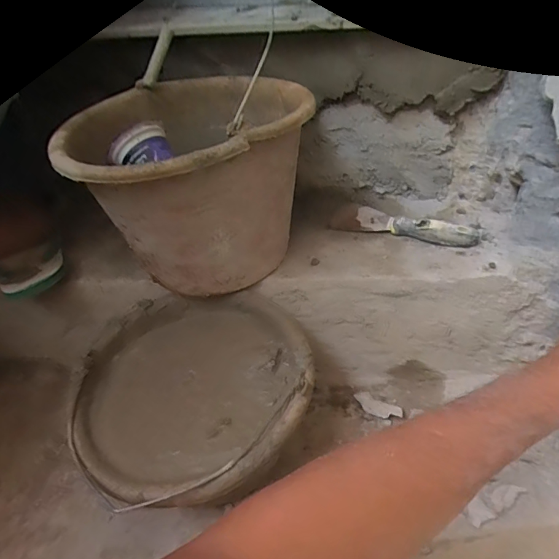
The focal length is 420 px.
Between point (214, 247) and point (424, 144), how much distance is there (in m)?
0.313

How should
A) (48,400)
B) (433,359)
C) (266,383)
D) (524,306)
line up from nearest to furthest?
(266,383) < (524,306) < (433,359) < (48,400)

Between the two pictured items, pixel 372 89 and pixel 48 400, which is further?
pixel 48 400

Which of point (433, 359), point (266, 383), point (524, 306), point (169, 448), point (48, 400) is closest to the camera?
point (169, 448)

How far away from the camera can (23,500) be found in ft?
1.730

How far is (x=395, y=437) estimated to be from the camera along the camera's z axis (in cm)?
30.7

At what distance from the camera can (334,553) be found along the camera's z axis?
0.272 metres

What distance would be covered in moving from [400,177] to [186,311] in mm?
351

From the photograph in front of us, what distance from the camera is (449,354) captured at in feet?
1.860

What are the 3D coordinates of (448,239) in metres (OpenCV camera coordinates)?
(0.212, -0.050, 0.532)

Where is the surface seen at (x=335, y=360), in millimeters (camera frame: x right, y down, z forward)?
(81, 117, 610)

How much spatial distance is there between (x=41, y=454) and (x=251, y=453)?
395 mm

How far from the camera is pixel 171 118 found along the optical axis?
0.572 metres

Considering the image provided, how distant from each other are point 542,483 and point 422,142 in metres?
0.432

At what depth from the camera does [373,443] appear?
308mm

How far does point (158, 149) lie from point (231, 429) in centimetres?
29.3

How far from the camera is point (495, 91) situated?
0.492m

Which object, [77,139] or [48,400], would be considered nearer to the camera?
[77,139]

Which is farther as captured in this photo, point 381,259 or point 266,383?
point 381,259

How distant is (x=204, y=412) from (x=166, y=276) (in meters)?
0.171

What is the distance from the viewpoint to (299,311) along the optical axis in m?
0.555

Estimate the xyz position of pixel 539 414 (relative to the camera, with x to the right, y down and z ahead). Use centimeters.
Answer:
(18.2, 9.5, 29.8)

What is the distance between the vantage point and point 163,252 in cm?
47.4
